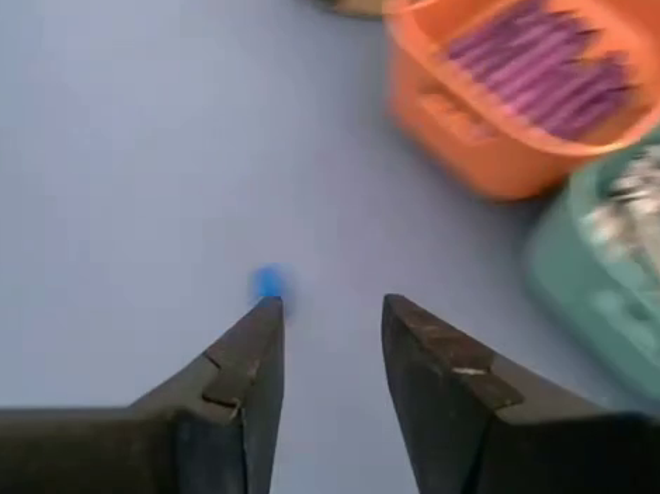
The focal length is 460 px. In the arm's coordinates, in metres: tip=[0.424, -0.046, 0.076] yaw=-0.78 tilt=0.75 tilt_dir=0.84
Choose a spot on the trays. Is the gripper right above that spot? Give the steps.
Trays: at (643, 295)
Where the gripper would land: (324, 365)
Error right in the image ≈ 0.093 m
Error up in the image ≈ 0.013 m
Image right, in the arm's axes = (cos(yaw), sin(yaw)) = (cos(-0.78), sin(-0.78)) = (0.711, -0.703)
Image up, in the arm's axes = (-sin(yaw), cos(yaw)) = (0.703, 0.711)
Move = error right · image right + error up · image up = 0.093 · (0.711, -0.703) + 0.013 · (0.703, 0.711) = (0.075, -0.056) m
New position = tip + move = (0.424, -0.046) + (0.075, -0.056) = (0.499, -0.102) m
Distance to move = √(0.075² + (-0.056)²) = 0.094 m
Lined up (within 0.02 m)? 0.094 ≥ 0.02, so no
